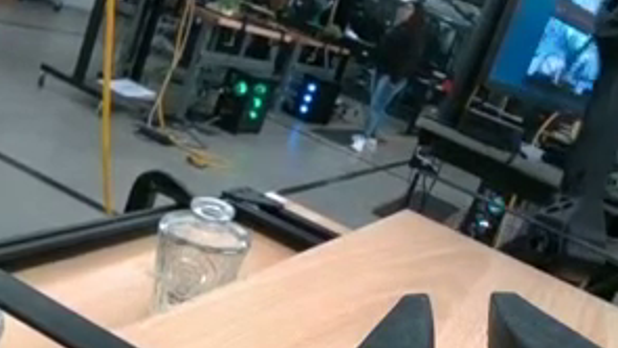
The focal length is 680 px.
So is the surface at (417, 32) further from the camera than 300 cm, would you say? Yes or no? Yes
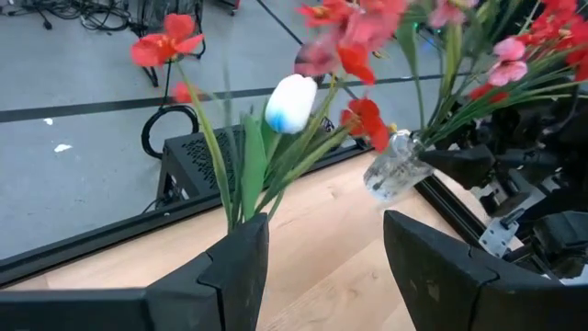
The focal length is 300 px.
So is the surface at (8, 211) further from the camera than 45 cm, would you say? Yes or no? Yes
